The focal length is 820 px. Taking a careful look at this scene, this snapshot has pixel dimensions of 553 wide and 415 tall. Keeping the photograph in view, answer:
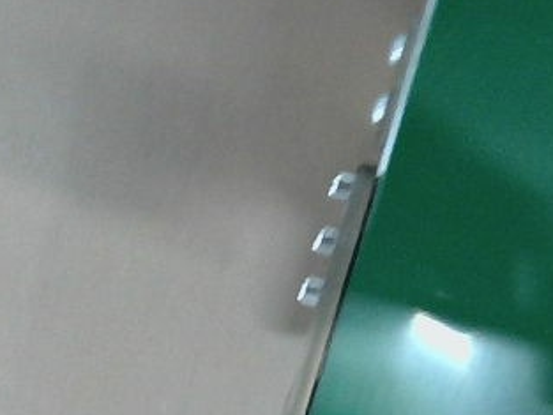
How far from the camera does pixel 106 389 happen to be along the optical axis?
0.957 ft

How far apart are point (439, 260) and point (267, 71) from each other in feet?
0.328

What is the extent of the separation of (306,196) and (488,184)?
9.0cm

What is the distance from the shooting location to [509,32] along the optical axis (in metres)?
0.184

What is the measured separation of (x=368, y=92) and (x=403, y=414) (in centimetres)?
10.7

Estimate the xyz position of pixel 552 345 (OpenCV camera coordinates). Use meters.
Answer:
(0.067, 0.034, 0.194)

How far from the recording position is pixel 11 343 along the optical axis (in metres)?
0.295

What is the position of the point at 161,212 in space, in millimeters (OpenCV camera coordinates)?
(-38, 2, 279)

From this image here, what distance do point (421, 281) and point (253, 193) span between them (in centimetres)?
9.1

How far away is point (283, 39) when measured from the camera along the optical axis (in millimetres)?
264

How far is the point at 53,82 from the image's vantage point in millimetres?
277

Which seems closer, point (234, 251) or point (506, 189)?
point (506, 189)

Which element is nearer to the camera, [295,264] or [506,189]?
[506,189]

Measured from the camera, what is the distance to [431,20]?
18.6cm

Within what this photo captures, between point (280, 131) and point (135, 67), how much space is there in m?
0.051

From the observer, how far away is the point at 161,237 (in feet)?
0.919

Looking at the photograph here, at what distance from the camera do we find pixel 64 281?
0.288 m

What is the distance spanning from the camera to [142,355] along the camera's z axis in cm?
28.8

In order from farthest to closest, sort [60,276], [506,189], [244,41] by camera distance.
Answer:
[60,276] → [244,41] → [506,189]

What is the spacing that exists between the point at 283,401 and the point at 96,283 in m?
0.077

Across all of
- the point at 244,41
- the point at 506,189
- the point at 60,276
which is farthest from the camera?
the point at 60,276

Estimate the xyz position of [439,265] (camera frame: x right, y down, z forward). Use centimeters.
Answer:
(3.9, 1.4, 19.5)

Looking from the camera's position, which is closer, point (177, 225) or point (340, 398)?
point (340, 398)
